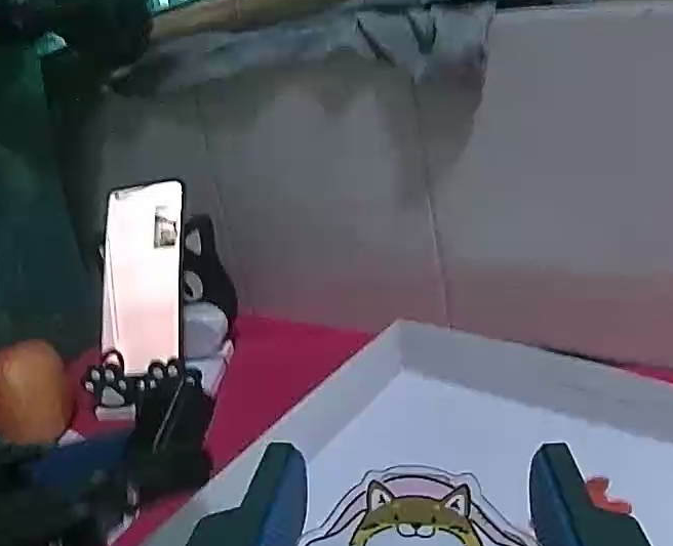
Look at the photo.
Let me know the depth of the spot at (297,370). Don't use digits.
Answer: Four hundred ninety-four millimetres.
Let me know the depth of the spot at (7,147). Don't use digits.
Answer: Five hundred twenty millimetres.
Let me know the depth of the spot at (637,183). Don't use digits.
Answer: Three hundred fifty-five millimetres.
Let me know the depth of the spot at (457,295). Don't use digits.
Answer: Four hundred sixty-three millimetres.
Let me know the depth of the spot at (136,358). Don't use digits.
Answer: Four hundred sixty-nine millimetres.
